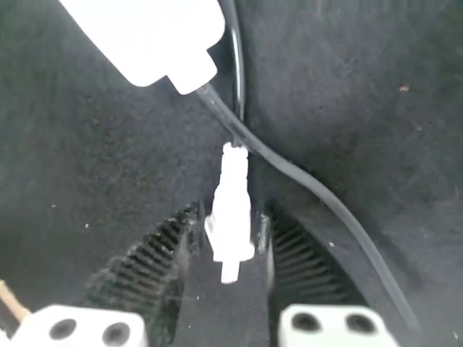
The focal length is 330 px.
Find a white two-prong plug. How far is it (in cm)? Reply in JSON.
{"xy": [232, 207], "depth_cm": 11.7}
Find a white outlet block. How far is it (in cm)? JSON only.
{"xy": [145, 35], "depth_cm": 8.0}
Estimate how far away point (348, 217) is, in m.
0.129
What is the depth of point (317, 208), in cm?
12.8
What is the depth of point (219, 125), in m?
0.110
